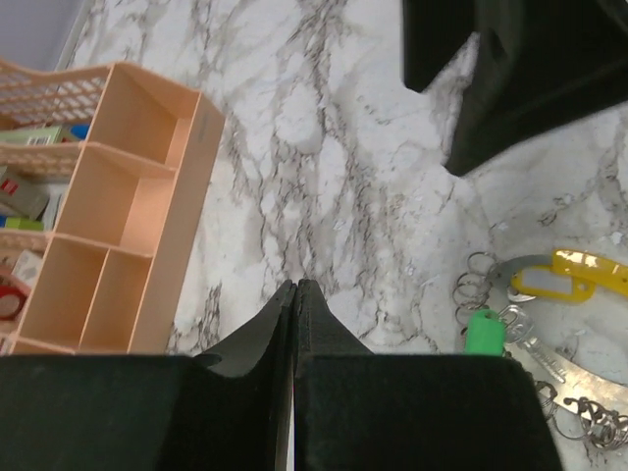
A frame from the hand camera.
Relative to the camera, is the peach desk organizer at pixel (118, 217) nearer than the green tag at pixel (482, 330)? nope
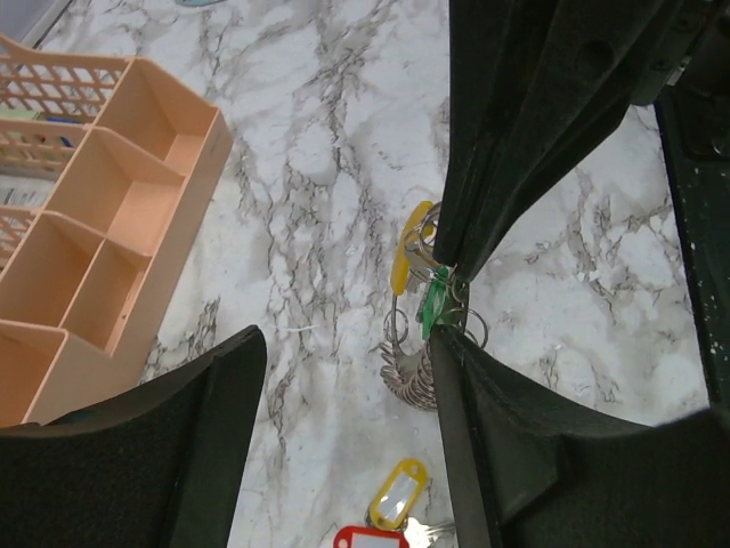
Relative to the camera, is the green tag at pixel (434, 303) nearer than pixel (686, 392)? yep
